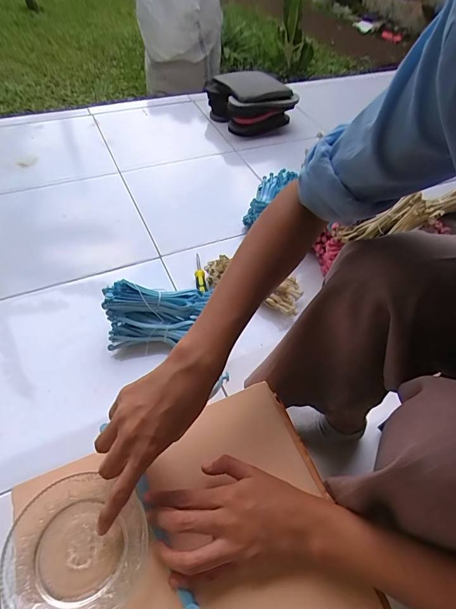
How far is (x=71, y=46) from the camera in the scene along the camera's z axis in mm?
2141

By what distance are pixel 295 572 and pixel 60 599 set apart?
197 mm

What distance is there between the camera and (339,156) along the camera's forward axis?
29.8 centimetres

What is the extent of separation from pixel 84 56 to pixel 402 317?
2515 mm

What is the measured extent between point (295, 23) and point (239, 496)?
2276 millimetres

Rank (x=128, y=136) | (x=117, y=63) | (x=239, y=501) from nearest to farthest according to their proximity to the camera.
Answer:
(x=239, y=501)
(x=128, y=136)
(x=117, y=63)

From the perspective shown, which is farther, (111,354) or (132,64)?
(132,64)

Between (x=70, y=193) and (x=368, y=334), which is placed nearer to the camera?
(x=368, y=334)

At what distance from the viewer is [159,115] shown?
1.31m

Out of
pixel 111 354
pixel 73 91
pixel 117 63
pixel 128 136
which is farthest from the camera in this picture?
pixel 117 63

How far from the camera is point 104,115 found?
121.1cm

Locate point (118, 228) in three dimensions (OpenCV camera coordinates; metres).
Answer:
(-0.395, -0.274, 1.272)

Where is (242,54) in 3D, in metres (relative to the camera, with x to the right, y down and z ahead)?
(0.080, -1.333, 1.895)

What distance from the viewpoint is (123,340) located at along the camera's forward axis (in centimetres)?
68.6

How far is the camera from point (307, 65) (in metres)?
2.00

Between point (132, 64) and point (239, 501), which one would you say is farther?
point (132, 64)

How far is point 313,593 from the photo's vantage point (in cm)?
30.7

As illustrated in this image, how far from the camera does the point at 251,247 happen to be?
34.0 centimetres

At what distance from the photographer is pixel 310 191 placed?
0.32 m

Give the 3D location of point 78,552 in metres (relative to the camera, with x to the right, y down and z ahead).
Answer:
(-0.130, 0.216, 0.309)

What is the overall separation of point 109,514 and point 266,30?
9.034 feet

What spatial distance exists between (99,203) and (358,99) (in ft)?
3.86

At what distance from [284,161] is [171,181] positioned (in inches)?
17.45
